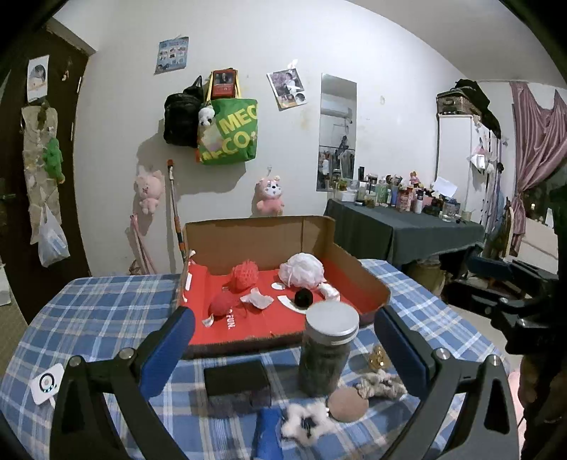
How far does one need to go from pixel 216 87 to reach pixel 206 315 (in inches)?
47.13

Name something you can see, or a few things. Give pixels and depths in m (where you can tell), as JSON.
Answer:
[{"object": "round tan puff", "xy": [348, 403], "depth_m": 0.212}, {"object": "table", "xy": [89, 301]}, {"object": "cardboard box", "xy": [248, 230], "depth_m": 0.503}, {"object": "white fluffy scrunchie", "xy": [306, 421], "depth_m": 0.192}, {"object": "tall jar", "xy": [328, 350], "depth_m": 0.197}, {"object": "white mesh pouf", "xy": [301, 271]}]

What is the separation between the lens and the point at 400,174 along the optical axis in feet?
5.256

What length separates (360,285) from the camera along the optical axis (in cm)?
43.9

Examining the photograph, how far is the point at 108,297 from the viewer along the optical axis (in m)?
0.373

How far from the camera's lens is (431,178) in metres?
1.712

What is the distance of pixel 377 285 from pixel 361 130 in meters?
1.415

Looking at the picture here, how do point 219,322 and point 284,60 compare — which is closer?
point 219,322

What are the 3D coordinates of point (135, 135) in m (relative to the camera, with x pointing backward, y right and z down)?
(-0.990, -0.920, -0.686)

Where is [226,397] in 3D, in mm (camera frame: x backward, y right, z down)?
(-177, -59, 155)

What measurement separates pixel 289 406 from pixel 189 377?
144 millimetres

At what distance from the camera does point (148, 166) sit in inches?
43.01

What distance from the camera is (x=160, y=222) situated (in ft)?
4.044

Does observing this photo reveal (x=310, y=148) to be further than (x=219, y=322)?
Yes

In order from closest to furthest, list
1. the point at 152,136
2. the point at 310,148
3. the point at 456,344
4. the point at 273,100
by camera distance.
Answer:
the point at 456,344 < the point at 152,136 < the point at 273,100 < the point at 310,148

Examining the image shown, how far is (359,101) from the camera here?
128.1 cm

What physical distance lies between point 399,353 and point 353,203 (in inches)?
55.16

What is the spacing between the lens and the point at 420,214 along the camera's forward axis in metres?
1.283
